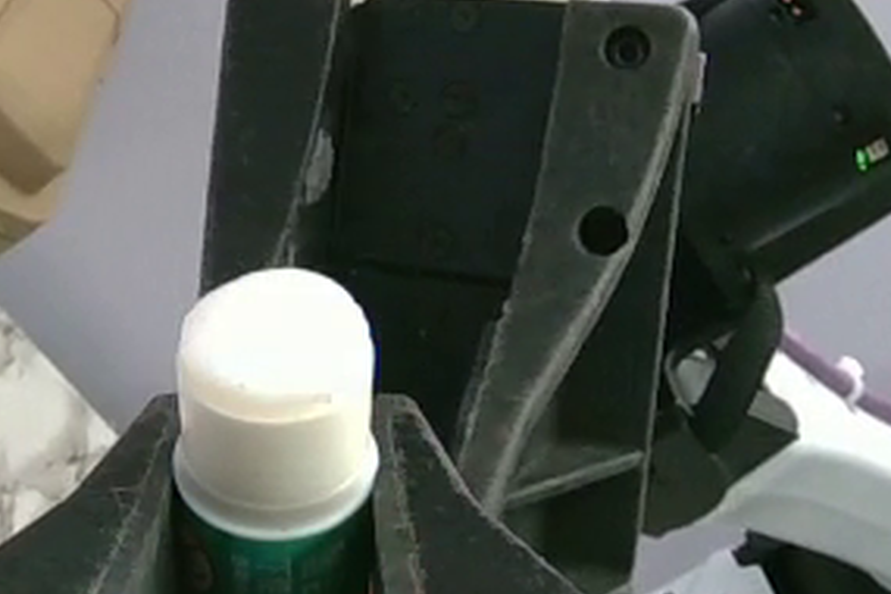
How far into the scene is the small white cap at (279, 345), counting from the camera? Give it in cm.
approx. 10.5 cm
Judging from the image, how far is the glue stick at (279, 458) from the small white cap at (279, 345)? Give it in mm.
approx. 10 mm
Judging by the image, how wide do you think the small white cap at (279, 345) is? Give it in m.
approx. 0.017 m
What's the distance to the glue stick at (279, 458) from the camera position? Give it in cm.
approx. 10.5 cm
